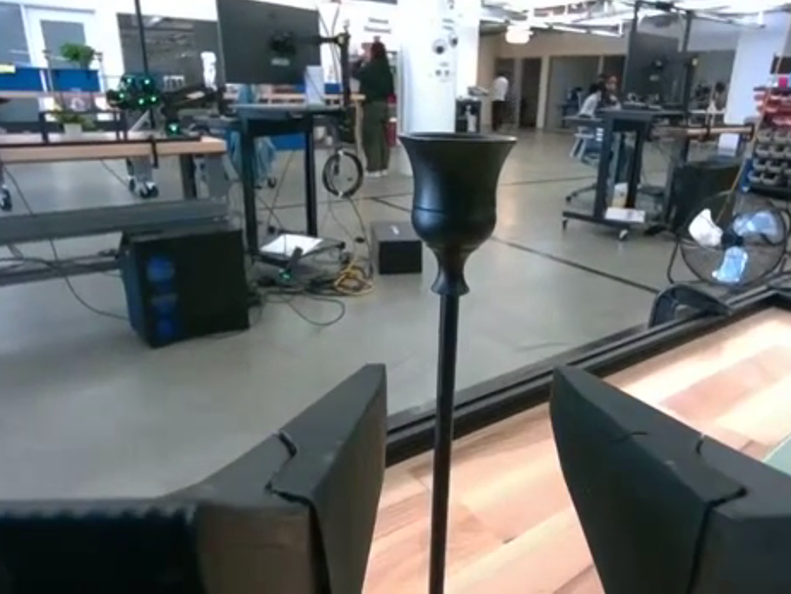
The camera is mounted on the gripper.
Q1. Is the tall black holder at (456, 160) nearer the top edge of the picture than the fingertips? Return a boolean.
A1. true

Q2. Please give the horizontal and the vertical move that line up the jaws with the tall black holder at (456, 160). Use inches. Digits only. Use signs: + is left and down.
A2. 0.1, -1.5

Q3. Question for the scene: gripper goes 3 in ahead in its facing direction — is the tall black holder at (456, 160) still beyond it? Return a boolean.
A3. false

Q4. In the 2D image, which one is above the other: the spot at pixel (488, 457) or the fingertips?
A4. the fingertips

